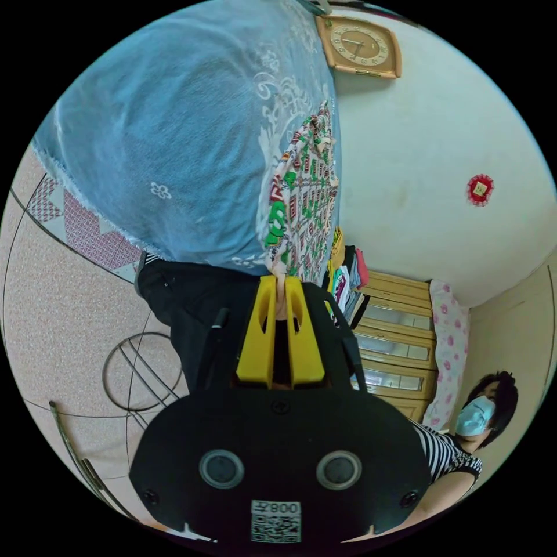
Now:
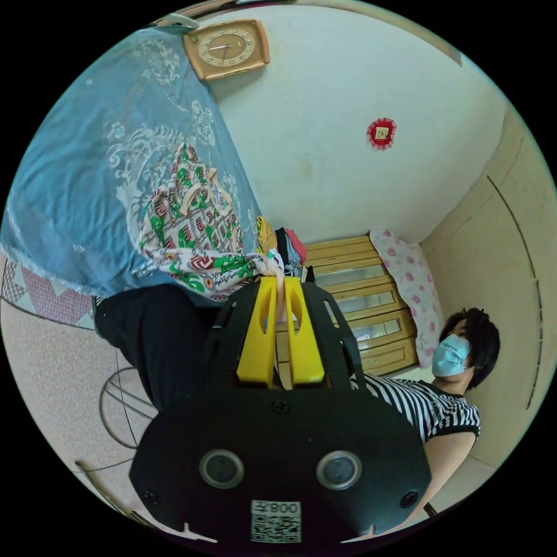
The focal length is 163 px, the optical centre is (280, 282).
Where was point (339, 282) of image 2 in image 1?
[385, 319]
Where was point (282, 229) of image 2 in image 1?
[352, 247]
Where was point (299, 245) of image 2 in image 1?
[364, 269]
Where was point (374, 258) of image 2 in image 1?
[426, 309]
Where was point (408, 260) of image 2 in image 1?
[455, 323]
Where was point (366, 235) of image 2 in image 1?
[426, 282]
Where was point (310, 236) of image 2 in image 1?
[375, 263]
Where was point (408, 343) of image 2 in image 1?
[421, 405]
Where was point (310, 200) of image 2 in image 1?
[391, 229]
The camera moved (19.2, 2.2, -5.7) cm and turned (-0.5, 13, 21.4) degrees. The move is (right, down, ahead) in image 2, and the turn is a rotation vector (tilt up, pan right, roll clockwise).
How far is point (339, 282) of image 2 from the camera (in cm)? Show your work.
In image 1: (385, 319)
Lens distortion: too large to triangulate
Estimated depth ≈ 216.5 cm
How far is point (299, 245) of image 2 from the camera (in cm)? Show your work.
In image 1: (364, 269)
Lens distortion: too large to triangulate
Estimated depth ≈ 179.8 cm
